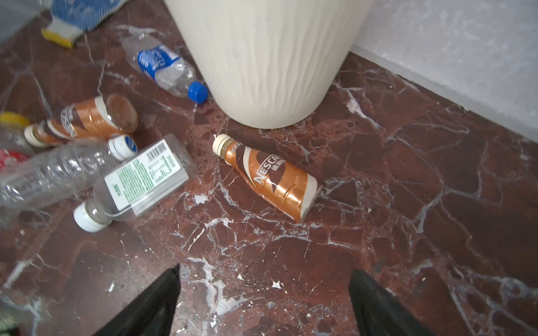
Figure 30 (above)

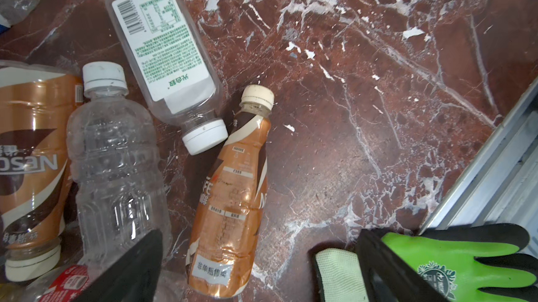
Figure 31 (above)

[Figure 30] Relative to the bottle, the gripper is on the right.
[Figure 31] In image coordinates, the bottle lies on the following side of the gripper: left.
